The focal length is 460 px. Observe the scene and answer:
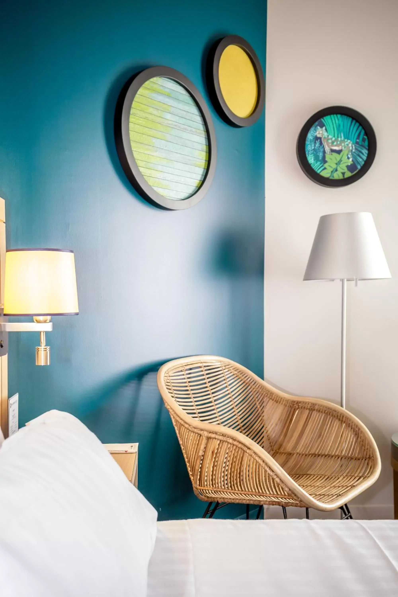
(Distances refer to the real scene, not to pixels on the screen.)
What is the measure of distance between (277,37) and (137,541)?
94.2 inches

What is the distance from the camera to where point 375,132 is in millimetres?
2359

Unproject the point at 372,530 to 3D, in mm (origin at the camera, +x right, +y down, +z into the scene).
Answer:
(398, 533, 1058)

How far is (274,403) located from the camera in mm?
2078

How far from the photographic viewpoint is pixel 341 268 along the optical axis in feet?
6.20

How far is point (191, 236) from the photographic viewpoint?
2.06 m

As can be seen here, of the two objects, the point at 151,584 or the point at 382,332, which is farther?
the point at 382,332

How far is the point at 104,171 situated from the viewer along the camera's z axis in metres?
1.77

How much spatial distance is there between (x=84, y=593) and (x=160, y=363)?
1.33 m

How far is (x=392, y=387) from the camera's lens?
7.68 ft

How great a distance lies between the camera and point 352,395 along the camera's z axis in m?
2.35

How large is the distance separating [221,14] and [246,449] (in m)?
1.94

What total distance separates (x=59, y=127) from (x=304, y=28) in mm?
1465

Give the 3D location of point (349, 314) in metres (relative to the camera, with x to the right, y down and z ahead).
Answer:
(0.77, 0.08, 2.35)

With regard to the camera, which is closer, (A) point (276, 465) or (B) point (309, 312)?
(A) point (276, 465)

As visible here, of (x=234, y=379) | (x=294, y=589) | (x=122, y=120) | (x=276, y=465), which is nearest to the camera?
(x=294, y=589)

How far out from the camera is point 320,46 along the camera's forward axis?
7.72 feet

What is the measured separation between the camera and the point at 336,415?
192cm

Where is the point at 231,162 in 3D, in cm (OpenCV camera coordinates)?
(16, -65, 221)

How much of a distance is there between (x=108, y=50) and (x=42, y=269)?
104cm

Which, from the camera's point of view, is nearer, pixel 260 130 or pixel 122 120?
pixel 122 120

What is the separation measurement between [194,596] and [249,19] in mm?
2422

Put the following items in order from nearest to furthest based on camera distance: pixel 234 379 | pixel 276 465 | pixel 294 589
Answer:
pixel 294 589
pixel 276 465
pixel 234 379
